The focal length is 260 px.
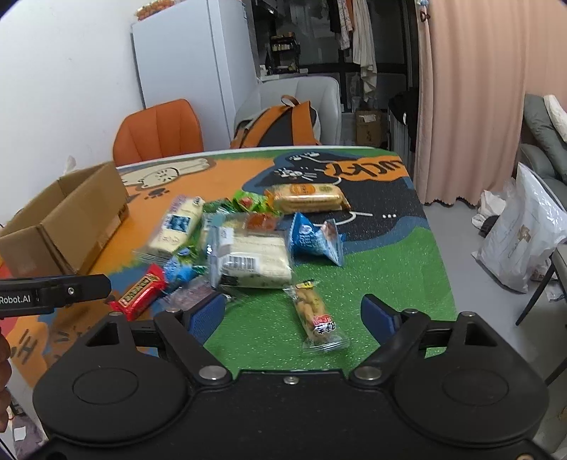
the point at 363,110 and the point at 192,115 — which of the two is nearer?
the point at 192,115

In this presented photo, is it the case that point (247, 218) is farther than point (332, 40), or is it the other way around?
point (332, 40)

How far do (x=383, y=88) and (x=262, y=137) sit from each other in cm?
265.9

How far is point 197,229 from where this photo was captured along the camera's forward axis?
32.8cm

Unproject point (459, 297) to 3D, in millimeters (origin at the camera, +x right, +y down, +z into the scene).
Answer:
(771, 293, 1010)

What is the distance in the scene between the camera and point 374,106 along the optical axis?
276.4 centimetres

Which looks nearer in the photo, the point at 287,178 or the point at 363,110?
the point at 287,178

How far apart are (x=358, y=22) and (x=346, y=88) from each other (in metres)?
1.065

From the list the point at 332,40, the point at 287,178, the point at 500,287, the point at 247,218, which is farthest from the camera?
the point at 332,40

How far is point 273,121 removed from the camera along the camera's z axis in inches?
34.55

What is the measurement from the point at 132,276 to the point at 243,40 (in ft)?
4.769

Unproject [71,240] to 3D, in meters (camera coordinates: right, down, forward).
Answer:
(-0.265, 0.008, 0.242)

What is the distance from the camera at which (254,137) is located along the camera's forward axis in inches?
34.58

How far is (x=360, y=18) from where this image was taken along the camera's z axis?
178.2 centimetres

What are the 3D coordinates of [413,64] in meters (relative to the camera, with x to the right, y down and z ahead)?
(1.401, -1.919, 2.328)

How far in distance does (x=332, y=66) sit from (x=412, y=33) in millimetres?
1086

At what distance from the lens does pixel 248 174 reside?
0.471 m

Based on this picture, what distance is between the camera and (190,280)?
0.706 ft

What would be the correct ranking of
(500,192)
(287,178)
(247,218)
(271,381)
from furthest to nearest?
(500,192) → (287,178) → (247,218) → (271,381)

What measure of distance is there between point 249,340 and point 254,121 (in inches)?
35.82

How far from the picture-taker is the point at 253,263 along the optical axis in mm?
212

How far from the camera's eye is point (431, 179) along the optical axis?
152.9cm

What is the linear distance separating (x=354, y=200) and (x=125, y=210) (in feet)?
1.214
